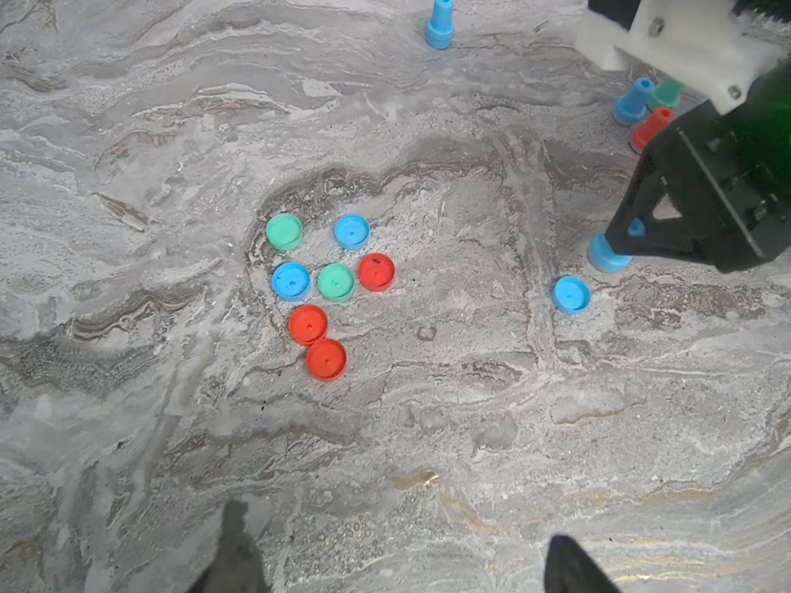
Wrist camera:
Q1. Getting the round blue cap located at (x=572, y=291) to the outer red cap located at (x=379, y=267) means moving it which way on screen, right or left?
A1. left

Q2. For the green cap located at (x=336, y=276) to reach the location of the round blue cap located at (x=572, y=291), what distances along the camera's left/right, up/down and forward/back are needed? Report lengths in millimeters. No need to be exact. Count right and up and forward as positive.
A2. 173, -10, 8

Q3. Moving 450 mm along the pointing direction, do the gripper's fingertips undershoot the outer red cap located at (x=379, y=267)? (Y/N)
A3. N

